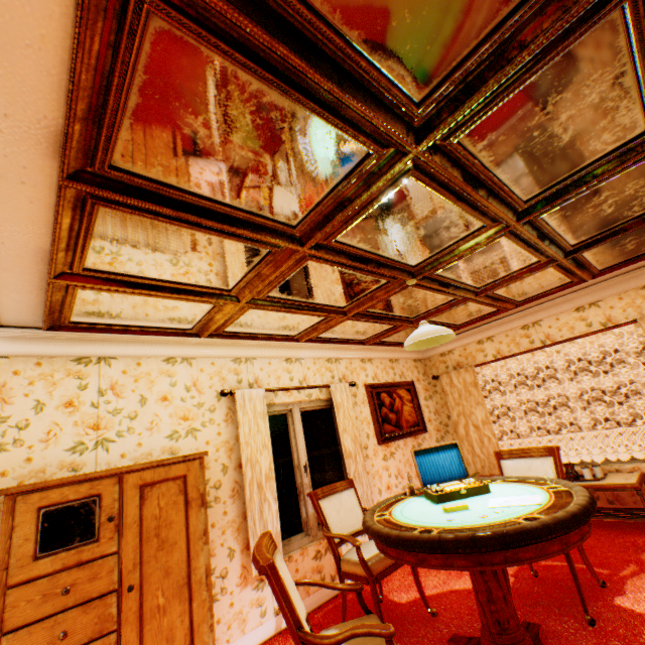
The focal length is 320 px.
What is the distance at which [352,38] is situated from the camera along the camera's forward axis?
3.91ft

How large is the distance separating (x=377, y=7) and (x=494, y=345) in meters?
5.88

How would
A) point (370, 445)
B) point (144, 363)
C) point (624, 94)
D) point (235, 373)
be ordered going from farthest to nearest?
1. point (370, 445)
2. point (235, 373)
3. point (144, 363)
4. point (624, 94)

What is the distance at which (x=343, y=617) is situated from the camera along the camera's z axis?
10.2ft

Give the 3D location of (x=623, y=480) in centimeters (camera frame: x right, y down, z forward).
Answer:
(385, 202, 412)

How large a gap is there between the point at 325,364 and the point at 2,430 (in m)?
3.64

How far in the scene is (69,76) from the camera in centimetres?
116

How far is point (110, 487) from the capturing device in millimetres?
2369

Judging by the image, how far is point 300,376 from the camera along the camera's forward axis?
473cm

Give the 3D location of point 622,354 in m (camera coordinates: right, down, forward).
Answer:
(4.48, 0.47, 4.82)

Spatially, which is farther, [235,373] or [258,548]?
[235,373]

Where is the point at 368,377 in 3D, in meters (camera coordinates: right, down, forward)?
(0.81, 0.97, 5.67)

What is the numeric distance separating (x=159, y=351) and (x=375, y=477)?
3592 millimetres

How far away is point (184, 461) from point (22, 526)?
3.36 ft

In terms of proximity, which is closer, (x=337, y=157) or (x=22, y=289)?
(x=337, y=157)

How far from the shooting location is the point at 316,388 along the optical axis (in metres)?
4.84

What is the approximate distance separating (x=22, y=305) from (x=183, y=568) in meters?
2.40

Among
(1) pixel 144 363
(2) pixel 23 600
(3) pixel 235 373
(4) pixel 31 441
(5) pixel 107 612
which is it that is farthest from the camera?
(3) pixel 235 373

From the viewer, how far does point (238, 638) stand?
10.2 feet

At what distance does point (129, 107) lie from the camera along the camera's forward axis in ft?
4.18

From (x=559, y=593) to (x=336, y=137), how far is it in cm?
439

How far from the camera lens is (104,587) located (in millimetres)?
2162

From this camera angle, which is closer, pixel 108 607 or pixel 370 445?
pixel 108 607
